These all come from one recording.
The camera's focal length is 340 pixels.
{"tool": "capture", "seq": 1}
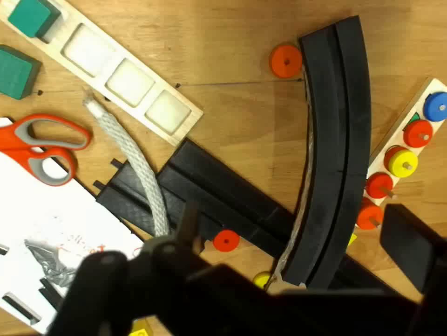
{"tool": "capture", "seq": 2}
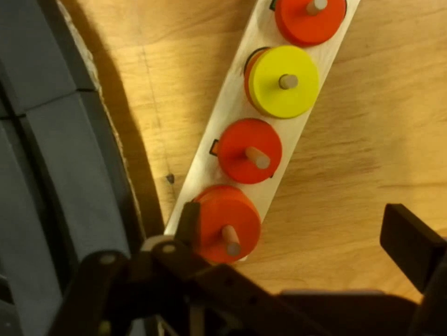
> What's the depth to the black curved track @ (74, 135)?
150 mm.
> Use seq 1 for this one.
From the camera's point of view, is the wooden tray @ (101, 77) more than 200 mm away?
Yes.
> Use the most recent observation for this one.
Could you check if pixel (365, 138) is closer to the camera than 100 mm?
No.
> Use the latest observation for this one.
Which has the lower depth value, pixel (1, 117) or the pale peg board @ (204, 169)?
Pixel (1, 117).
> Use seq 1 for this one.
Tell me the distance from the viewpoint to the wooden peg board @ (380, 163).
457 mm.
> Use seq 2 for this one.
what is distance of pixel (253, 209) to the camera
179 mm.
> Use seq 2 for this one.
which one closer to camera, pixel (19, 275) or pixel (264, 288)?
Pixel (19, 275).
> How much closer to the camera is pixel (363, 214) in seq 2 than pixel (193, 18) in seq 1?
137 mm.
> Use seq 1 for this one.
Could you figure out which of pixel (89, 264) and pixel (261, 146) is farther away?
Pixel (261, 146).
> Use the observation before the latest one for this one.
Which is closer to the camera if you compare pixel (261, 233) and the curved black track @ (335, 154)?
The curved black track @ (335, 154).
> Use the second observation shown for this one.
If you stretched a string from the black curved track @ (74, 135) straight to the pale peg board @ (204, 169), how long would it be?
74 mm.
